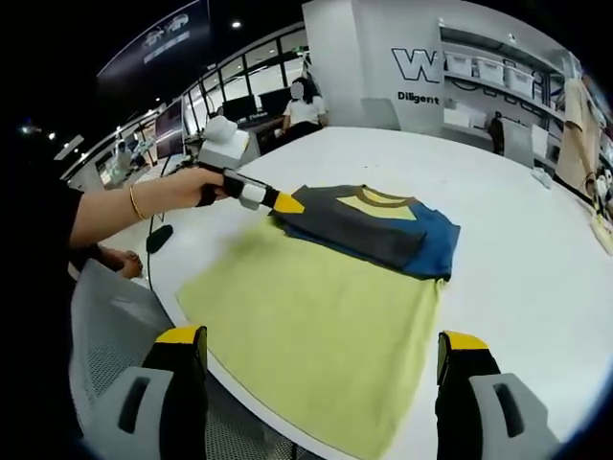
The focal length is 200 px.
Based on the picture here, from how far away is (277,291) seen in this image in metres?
0.27

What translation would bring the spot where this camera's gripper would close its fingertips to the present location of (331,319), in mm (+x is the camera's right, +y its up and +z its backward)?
(6, -41, -104)

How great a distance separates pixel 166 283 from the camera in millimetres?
311

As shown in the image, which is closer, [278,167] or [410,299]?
[410,299]

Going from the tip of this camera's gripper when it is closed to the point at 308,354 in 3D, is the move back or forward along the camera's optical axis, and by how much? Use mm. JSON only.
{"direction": "forward", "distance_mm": 74}

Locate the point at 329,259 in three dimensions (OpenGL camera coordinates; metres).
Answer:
(0.019, -0.029, -0.306)

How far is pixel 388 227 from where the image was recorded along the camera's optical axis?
0.33 metres

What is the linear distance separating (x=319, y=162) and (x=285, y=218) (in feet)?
1.07

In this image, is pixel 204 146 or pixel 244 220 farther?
pixel 244 220

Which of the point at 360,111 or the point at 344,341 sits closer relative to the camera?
the point at 344,341

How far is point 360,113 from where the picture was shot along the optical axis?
2.12 m

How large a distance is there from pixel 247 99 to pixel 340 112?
1.41 m

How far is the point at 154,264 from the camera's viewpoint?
36.2cm

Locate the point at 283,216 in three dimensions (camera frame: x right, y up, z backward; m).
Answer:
(-0.067, 0.048, -0.398)

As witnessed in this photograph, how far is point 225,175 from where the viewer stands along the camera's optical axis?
26.3cm

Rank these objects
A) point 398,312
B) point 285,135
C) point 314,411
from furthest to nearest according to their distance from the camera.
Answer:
1. point 285,135
2. point 398,312
3. point 314,411

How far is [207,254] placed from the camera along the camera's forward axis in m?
0.36

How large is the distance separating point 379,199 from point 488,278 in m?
0.27

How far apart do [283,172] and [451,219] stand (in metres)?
0.49

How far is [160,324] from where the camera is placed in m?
0.24

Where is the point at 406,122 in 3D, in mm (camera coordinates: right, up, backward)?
(1131, 1503, -2078)

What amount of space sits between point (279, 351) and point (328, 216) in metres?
0.25

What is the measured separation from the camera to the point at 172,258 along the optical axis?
367mm

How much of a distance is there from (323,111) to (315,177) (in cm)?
200.2

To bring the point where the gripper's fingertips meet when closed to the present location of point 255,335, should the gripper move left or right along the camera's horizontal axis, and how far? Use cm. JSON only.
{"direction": "left", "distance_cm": 9.0}

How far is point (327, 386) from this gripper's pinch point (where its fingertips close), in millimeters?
106

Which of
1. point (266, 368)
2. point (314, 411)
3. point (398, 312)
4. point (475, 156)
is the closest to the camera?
point (314, 411)
